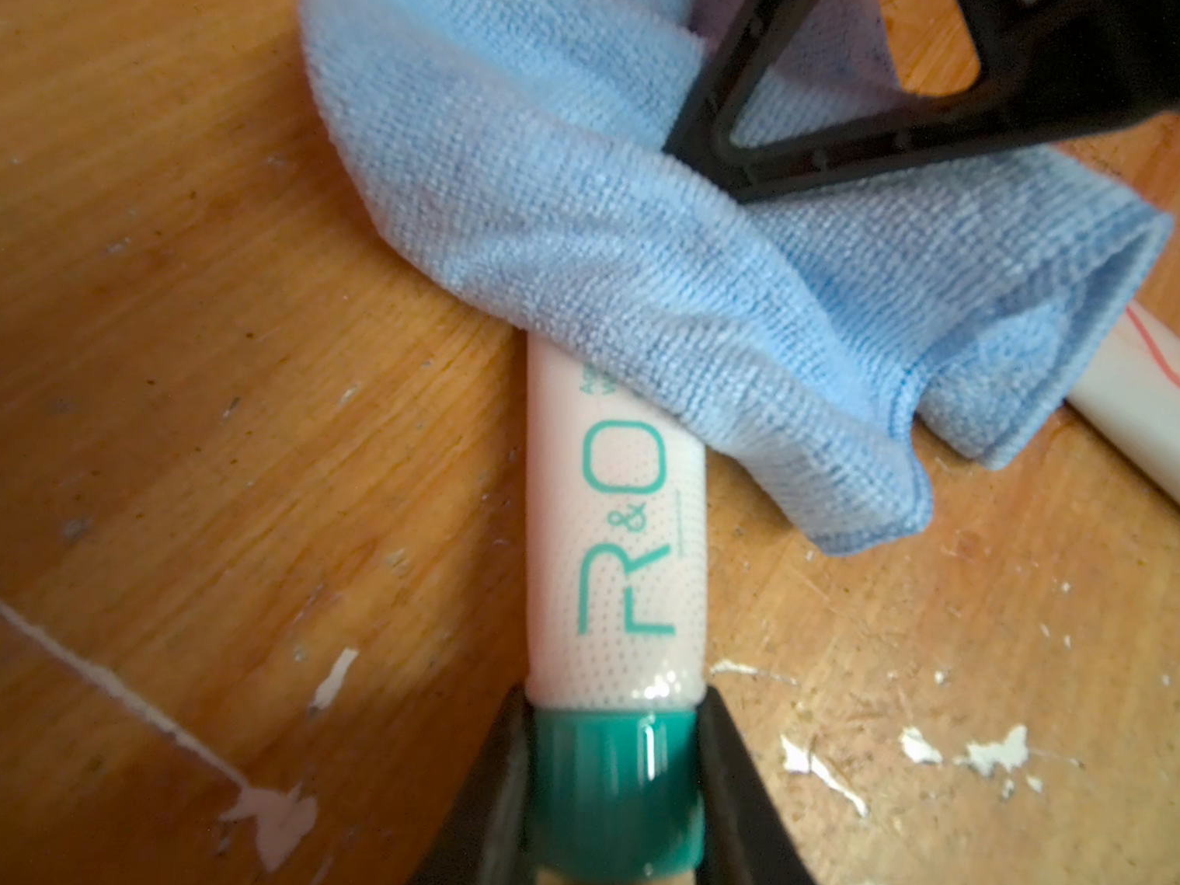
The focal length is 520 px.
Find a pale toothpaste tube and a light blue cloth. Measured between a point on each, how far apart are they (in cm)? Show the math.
Pale toothpaste tube: pixel (616, 466), depth ≈ 9.0 cm
Light blue cloth: pixel (932, 291), depth ≈ 10.9 cm
Gap across the image ≈ 7.4 cm
Depth gap = 10.9 - 9.0 = 1.9 cm
Total distance = sqrt(gap across the image^2 + depth gap^2) = sqrt(7.4^2 + 1.9^2) = 7.6 cm
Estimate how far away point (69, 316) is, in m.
0.103
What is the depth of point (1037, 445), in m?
0.145
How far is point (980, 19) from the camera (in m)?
0.093
